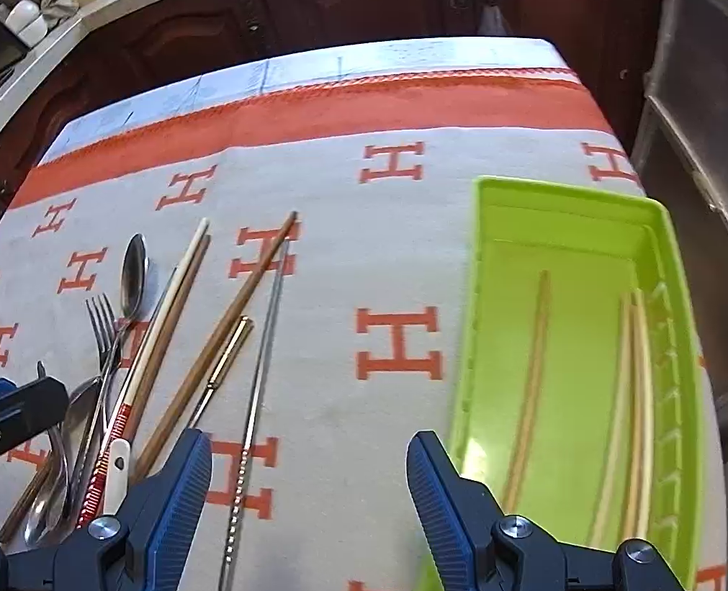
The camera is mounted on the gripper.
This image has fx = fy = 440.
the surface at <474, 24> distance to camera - 67.9 cm.
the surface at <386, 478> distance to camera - 20.1 cm.
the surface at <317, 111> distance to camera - 37.8 cm.
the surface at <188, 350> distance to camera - 25.8 cm.
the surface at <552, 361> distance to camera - 22.0 cm.
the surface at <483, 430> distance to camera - 20.5 cm.
